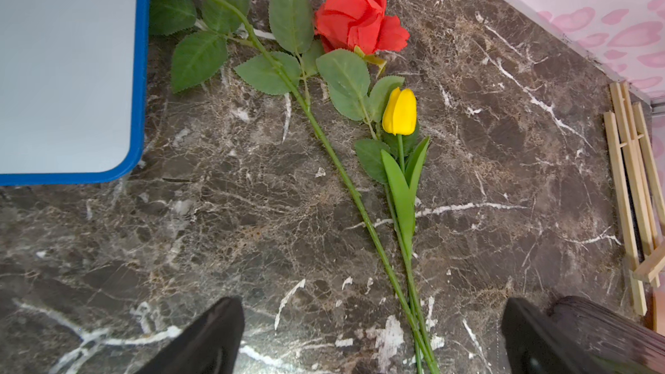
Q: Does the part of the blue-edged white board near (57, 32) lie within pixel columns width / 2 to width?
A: no
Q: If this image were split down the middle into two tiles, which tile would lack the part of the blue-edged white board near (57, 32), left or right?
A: right
